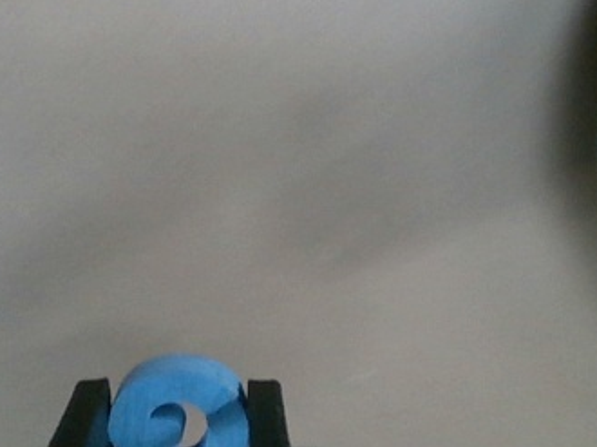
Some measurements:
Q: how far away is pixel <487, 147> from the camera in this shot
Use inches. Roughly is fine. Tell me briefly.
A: Pixel <487, 147> lies at roughly 9 inches from the camera.
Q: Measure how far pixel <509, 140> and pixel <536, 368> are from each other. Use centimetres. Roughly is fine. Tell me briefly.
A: The straight-line distance between pixel <509, 140> and pixel <536, 368> is 8 centimetres.
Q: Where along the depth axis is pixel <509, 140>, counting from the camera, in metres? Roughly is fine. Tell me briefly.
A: In camera coordinates, pixel <509, 140> has a depth of 0.23 metres.
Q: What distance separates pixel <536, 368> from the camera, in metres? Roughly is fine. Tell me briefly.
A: The range from the camera to pixel <536, 368> is 0.25 metres.
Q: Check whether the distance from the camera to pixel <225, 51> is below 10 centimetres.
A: No.
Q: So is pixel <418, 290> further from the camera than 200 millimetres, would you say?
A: Yes.
